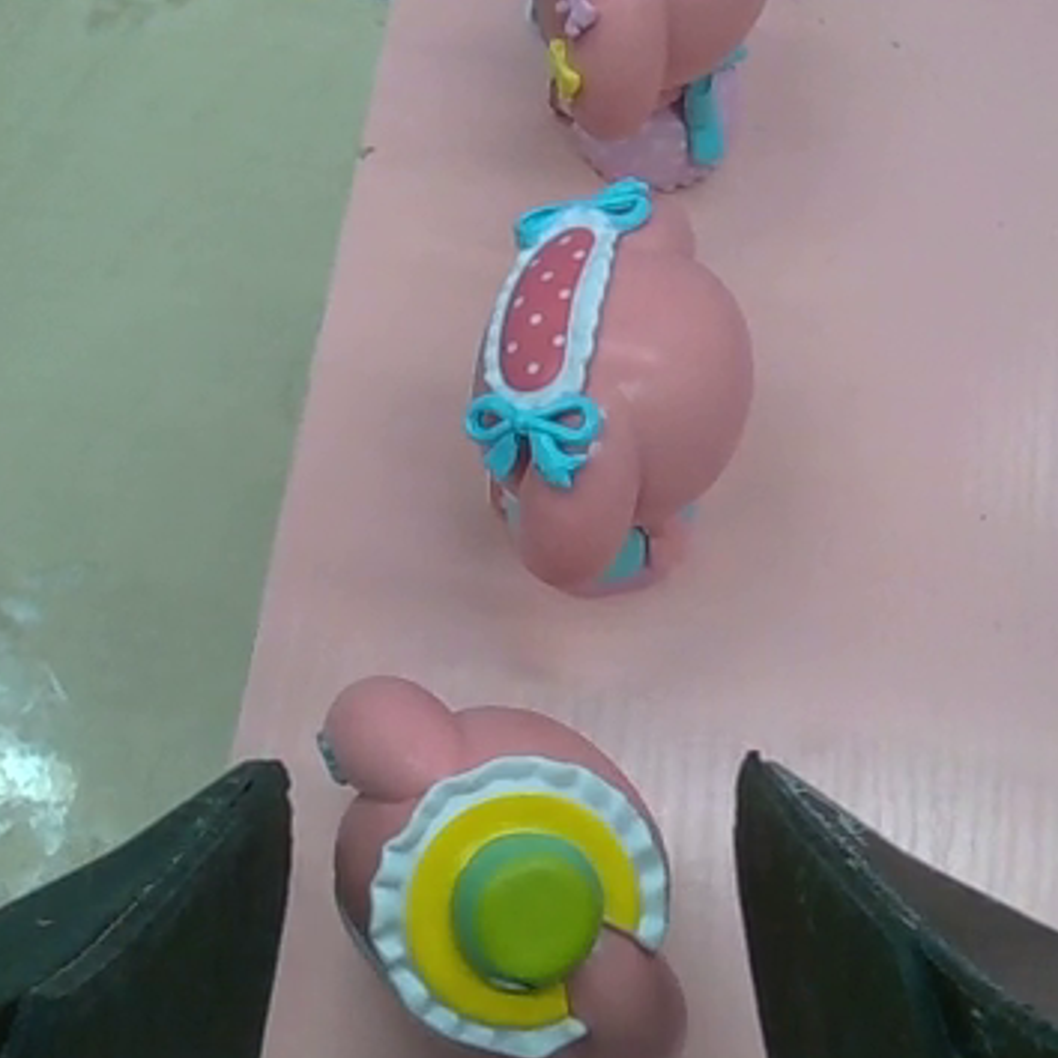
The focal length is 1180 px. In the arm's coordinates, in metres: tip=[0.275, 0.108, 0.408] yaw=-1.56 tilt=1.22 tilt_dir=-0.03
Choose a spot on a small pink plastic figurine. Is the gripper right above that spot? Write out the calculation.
Small pink plastic figurine: pixel (500, 850)
Spot straight below the gripper: (509, 784)
Error right in the image ≈ -0.002 m
Error up in the image ≈ -0.011 m
Image right, in the arm's axes = (cos(yaw), sin(yaw)) = (cos(-1.56), sin(-1.56)) = (0.011, -1.000)
Image up, in the arm's axes = (-sin(yaw), cos(yaw)) = (1.000, 0.011)
Move = error right * image right + error up * image up = -0.002 * (0.011, -1.000) + (-0.011) * (1.000, 0.011) = (-0.011, 0.002) m
Target = tip + move = (0.275, 0.108) + (-0.011, 0.002) = (0.264, 0.110) m
Distance to move = sqrt((-0.011)^2 + 0.002^2) = 0.011 m
Lined up (within 0.02 m)? 0.011 < 0.02, so yes
